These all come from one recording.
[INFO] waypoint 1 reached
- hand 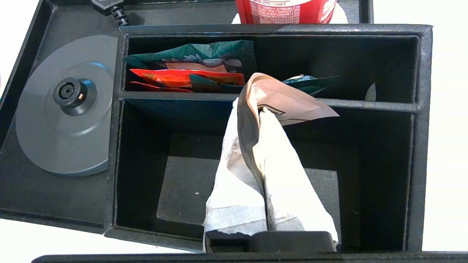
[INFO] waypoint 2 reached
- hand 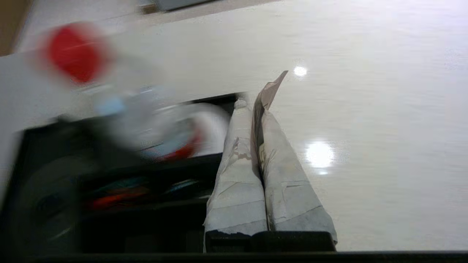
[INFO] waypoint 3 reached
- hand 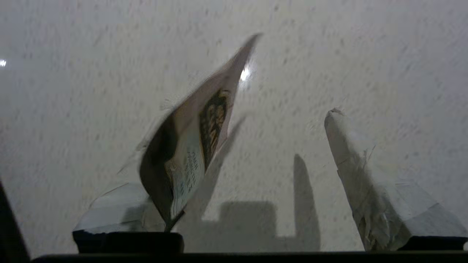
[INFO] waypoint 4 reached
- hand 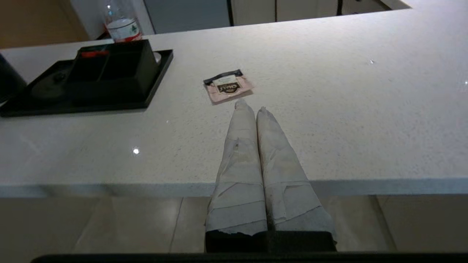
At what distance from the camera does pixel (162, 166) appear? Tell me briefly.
37.5 cm.
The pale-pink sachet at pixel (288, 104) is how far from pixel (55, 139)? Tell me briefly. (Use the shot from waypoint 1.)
Roughly 22.0 cm.
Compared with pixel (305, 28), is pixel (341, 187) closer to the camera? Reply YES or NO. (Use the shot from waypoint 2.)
YES.
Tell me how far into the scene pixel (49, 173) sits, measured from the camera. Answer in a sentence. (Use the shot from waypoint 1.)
I'd say 22.7 cm.
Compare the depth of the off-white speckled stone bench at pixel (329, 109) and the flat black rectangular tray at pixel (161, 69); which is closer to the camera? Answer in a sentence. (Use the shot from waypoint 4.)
The off-white speckled stone bench sits closer.
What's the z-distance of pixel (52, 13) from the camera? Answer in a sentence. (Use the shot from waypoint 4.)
Pixel (52, 13) sits about 237.6 cm away.
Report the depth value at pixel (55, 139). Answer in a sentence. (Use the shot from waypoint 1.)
That's 21.8 cm.
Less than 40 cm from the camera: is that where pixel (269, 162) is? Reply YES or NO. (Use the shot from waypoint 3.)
YES.
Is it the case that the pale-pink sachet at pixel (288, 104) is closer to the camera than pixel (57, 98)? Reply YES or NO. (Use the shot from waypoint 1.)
YES.
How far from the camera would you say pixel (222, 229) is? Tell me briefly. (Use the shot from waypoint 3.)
Around 19.7 cm.
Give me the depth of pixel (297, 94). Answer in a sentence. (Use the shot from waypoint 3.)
The depth is 20.2 cm.
